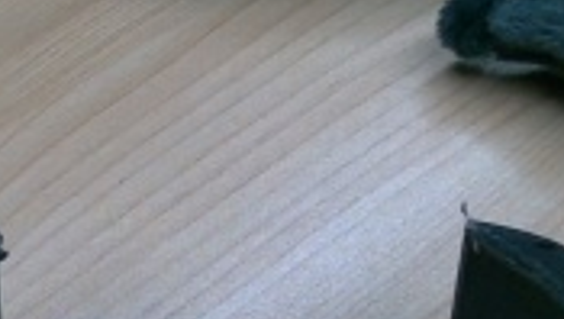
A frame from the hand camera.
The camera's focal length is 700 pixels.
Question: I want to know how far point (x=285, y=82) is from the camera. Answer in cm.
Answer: ~18.2 cm

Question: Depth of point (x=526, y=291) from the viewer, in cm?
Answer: ~8.6 cm

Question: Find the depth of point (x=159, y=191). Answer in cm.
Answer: ~16.1 cm

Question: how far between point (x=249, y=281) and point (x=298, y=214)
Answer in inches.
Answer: ~0.8 in

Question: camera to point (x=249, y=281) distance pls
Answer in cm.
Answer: ~14.5 cm

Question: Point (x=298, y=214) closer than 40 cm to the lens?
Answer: yes

